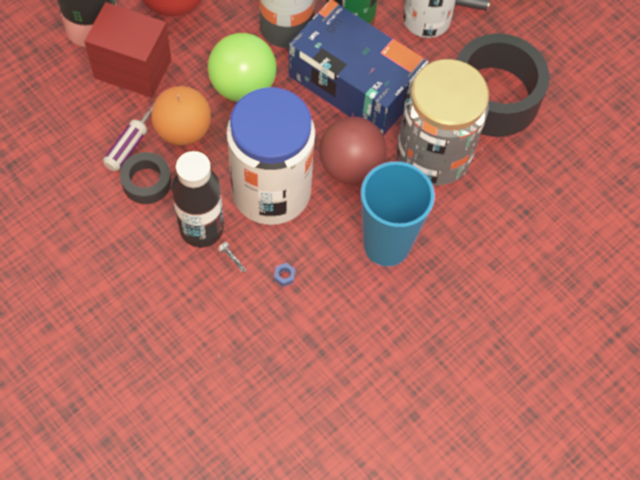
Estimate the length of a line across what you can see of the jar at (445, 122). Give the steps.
Physical span ≈ 7.7 cm
Endpoints: (404, 110), (480, 133)
Span in pixels = √((480 - 404)² + (133 - 110)²) = 79 px
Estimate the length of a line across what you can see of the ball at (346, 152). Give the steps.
Physical span ≈ 6.7 cm
Endpoints: (326, 171), (376, 126)
Span in pixels = √((376 - 326)² + (171 - 126)²) = 67 px
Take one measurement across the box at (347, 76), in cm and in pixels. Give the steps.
Physical span ≈ 9.2 cm
Endpoints: (330, 103), (377, 29)
Span in pixels = √((377 - 330)² + (103 - 29)²) = 88 px
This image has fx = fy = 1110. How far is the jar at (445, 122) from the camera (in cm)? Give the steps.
Depth = focal length × physical span / span in pixels = 1110 × 7.7 / 79 = 108.2 cm
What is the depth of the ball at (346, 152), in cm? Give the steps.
Depth = focal length × physical span / span in pixels = 1110 × 6.7 / 67 = 111.0 cm
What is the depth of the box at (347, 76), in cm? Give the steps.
Depth = focal length × physical span / span in pixels = 1110 × 9.2 / 88 = 116.0 cm
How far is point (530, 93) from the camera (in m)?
1.194
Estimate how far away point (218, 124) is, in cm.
117.3
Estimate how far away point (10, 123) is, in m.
1.164
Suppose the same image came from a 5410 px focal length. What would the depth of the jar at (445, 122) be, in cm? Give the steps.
Depth = focal length × physical span / span in pixels = 5410 × 7.7 / 79 = 527.3 cm
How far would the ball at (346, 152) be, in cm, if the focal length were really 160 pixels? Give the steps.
Depth = focal length × physical span / span in pixels = 160 × 6.7 / 67 = 16.0 cm
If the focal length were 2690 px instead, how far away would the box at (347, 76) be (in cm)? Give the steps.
Depth = focal length × physical span / span in pixels = 2690 × 9.2 / 88 = 281.2 cm
